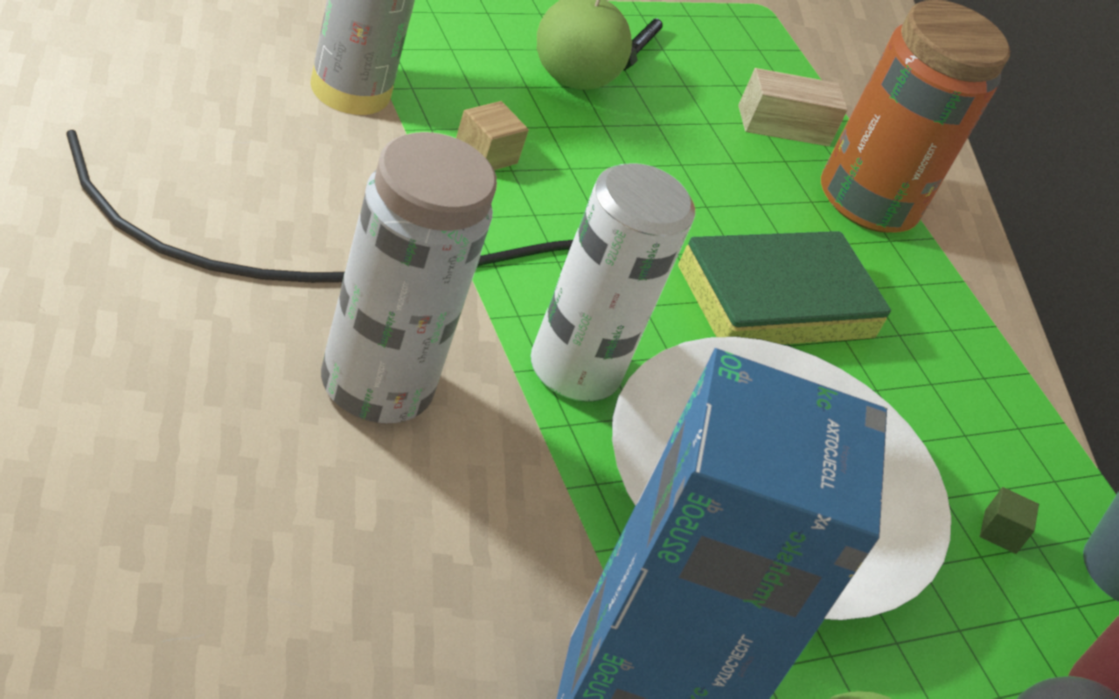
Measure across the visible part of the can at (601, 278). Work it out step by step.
Actual size ≈ 5.1 cm
Endpoints: (565, 264), (656, 300)
Size in the image = sqrt((656 - 565)^2 + (300 - 264)^2) = 98 px
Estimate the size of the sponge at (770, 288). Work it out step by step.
Actual size ≈ 11.7 cm
Endpoints: (692, 292), (875, 285)
Size in the image = sqrt((875 - 692)^2 + (292 - 285)^2) = 183 px
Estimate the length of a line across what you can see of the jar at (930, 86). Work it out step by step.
Actual size ≈ 15.4 cm
Endpoints: (857, 225), (972, 10)
Size in the image = sqrt((972 - 857)^2 + (225 - 10)^2) = 244 px
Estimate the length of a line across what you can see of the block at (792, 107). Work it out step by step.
Actual size ≈ 4.3 cm
Endpoints: (787, 138), (798, 76)
Size in the image = sqrt((798 - 787)^2 + (138 - 76)^2) = 63 px
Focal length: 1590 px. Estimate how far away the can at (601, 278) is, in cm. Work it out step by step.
Depth = focal length * actual size / size in the image = 1590 * 5.1 / 98 = 82.7 cm
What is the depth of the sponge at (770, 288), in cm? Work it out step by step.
Depth = focal length * actual size / size in the image = 1590 * 11.7 / 183 = 101.7 cm
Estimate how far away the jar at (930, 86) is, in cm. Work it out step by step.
Depth = focal length * actual size / size in the image = 1590 * 15.4 / 244 = 100.4 cm
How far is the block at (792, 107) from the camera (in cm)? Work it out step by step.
Depth = focal length * actual size / size in the image = 1590 * 4.3 / 63 = 108.5 cm
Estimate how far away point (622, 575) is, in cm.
65.9
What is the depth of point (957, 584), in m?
0.86
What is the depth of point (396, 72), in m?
1.00
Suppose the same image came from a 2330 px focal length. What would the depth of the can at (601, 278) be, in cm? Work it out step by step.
Depth = focal length * actual size / size in the image = 2330 * 5.1 / 98 = 121.3 cm
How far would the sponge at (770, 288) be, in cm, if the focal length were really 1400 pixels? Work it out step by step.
Depth = focal length * actual size / size in the image = 1400 * 11.7 / 183 = 89.5 cm
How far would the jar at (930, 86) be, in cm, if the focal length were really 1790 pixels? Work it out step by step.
Depth = focal length * actual size / size in the image = 1790 * 15.4 / 244 = 113.0 cm
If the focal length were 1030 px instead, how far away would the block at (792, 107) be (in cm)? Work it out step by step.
Depth = focal length * actual size / size in the image = 1030 * 4.3 / 63 = 70.3 cm
